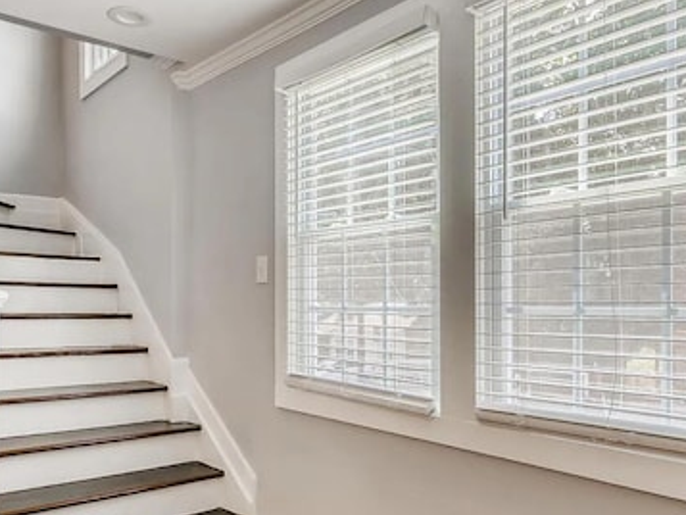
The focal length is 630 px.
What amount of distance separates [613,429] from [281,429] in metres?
1.39

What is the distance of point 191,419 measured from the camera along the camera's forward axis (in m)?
2.99

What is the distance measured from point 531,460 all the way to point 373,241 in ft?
2.93

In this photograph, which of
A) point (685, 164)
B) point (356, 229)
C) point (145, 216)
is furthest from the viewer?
point (145, 216)

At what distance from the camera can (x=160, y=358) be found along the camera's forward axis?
3.12 metres

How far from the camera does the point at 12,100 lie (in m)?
4.37

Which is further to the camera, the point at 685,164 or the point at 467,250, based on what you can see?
the point at 467,250

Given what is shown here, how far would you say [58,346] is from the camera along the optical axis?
3142 mm

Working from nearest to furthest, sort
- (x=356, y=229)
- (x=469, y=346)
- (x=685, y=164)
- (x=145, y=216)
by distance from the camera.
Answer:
1. (x=685, y=164)
2. (x=469, y=346)
3. (x=356, y=229)
4. (x=145, y=216)

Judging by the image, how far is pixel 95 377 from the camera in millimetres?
3049

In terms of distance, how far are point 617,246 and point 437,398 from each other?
0.70 meters

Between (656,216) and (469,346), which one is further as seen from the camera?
(469,346)

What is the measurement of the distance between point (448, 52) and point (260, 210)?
106 centimetres

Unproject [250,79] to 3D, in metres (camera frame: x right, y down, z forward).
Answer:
(-0.41, -0.77, 2.82)

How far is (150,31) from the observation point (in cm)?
265

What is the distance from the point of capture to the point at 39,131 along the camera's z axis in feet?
14.6

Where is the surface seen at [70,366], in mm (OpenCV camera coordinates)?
(-1344, 534, 2970)

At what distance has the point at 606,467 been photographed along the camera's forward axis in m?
1.59

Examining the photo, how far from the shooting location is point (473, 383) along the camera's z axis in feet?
6.20

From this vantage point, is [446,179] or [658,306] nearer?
[658,306]

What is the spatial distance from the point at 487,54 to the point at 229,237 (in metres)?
1.43

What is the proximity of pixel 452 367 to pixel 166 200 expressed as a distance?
1843mm

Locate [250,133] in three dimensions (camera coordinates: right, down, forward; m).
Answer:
(-0.41, -0.54, 2.80)
